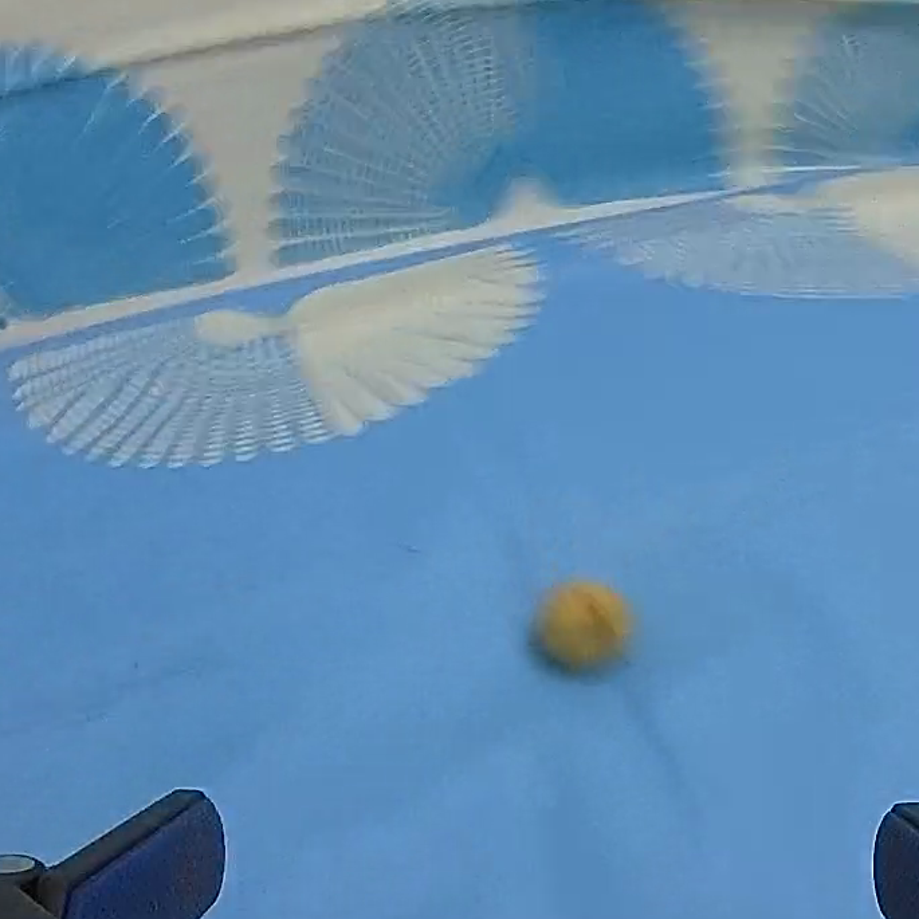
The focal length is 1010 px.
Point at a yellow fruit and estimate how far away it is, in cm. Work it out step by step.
Pixel: (582, 624)
Endpoints: (537, 610), (629, 646)
Apparent span = sqrt((629 - 537)^2 + (646 - 610)^2) = 99 px
Actual span: about 2.9 cm
Depth = focal length * actual span / apparent span = 1010 * 2.9 / 99 = 29.6 cm
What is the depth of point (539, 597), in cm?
31.4
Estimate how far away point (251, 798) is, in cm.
26.2
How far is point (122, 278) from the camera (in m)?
0.485
